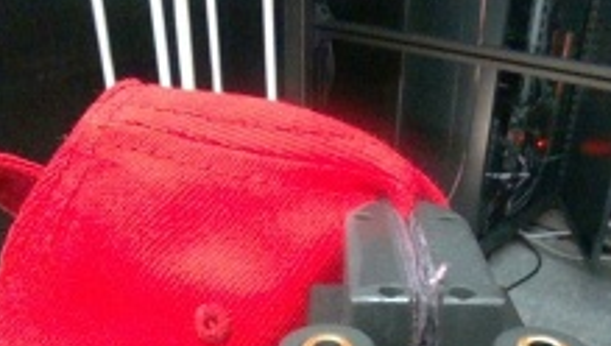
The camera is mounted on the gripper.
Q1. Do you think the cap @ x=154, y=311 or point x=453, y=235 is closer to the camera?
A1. Should be point x=453, y=235.

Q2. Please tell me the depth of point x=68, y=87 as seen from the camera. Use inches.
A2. Point x=68, y=87 sits about 55.7 in away.

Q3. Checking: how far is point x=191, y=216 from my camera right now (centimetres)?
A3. Looks like 13.2 cm.

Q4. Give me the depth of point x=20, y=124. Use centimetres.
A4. Maybe 136.6 cm.

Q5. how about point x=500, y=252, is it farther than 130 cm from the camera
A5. Yes

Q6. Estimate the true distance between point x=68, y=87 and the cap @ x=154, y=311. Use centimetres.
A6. Around 139.7 cm, point to point.

